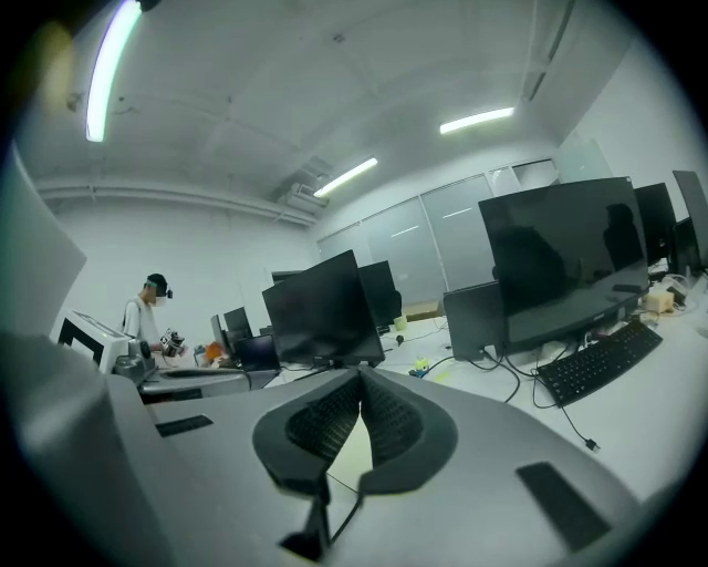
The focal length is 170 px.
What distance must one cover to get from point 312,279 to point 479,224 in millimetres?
3062

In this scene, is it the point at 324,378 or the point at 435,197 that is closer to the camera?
the point at 324,378

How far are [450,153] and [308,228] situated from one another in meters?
3.68

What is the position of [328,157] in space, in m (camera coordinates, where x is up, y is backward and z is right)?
(2.575, -2.915, -0.584)

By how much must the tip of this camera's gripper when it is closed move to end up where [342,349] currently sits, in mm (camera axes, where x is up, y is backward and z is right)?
(-185, -493, -47)

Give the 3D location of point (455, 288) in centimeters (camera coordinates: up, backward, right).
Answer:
(-6.0, -272.7, 173.1)

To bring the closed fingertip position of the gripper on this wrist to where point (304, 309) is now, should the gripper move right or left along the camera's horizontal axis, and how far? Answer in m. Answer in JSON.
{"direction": "left", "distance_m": 0.209}

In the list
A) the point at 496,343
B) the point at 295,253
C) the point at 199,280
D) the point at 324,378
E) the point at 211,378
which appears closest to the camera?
the point at 324,378

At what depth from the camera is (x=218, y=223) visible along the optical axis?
244.3 centimetres

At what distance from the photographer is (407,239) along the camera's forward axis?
10.032ft

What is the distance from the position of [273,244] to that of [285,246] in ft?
0.99

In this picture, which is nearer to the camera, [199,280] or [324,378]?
[324,378]

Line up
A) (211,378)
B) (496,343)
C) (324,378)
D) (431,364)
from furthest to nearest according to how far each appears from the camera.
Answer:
(431,364), (496,343), (211,378), (324,378)

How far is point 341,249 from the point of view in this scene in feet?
12.39

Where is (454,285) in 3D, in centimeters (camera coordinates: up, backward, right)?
(-0.1, -273.3, 171.2)

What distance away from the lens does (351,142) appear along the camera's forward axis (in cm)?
265.3

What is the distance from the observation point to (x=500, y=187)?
214.8 cm

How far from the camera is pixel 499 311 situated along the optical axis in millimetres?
427

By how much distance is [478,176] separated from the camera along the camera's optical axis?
231.0 centimetres

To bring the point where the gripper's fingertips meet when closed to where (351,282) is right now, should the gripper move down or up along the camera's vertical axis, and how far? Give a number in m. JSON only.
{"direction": "up", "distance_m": 0.060}

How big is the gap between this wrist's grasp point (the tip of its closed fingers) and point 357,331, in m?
0.46

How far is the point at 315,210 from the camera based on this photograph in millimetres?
3944

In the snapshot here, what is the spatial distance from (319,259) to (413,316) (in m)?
2.62

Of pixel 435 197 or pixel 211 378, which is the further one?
pixel 435 197

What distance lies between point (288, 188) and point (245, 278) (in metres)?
2.20

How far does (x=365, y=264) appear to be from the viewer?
350.8 cm

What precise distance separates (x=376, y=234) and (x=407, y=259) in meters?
0.82
